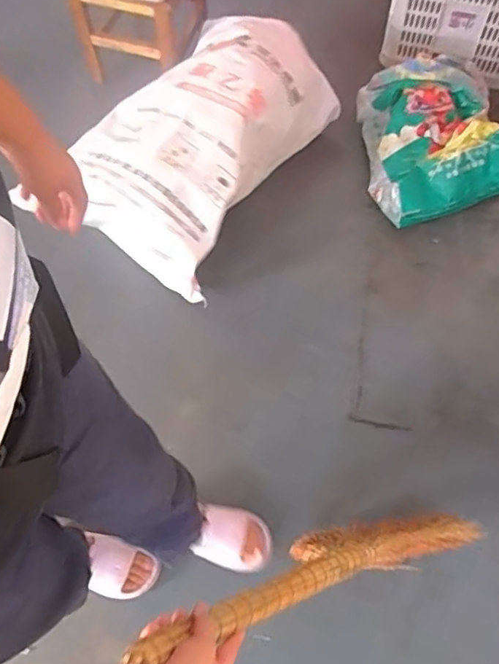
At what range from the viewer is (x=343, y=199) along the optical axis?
1.581m

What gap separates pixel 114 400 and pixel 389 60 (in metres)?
1.659

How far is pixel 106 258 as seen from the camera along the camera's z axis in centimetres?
140.4

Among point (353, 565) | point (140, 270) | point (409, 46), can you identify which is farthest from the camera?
point (409, 46)

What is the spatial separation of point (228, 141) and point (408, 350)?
0.658 m

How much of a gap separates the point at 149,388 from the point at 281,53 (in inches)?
37.15

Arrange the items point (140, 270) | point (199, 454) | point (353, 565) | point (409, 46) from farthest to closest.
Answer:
point (409, 46)
point (140, 270)
point (199, 454)
point (353, 565)

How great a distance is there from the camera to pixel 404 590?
106.2 centimetres

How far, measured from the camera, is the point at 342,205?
1580mm

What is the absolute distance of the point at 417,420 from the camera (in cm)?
122.9

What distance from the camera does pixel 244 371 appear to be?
4.321 feet

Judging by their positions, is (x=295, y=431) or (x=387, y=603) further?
(x=295, y=431)

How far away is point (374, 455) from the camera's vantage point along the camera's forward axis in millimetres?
1183

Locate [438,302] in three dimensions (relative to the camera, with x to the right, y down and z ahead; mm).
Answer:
(488, -70, 1417)

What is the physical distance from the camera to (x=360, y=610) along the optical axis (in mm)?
1065

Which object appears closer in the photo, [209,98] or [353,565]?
[353,565]

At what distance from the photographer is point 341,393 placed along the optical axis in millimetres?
1289

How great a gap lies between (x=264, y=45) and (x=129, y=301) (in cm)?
76.8

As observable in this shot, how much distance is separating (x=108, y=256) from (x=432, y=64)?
3.251 ft

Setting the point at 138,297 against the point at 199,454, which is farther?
the point at 138,297

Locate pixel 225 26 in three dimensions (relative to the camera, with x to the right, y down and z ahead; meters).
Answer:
(-0.066, -0.837, 1.596)

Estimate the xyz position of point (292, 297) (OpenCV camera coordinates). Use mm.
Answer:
(115, -87, 1453)

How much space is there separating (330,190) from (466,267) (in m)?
0.449
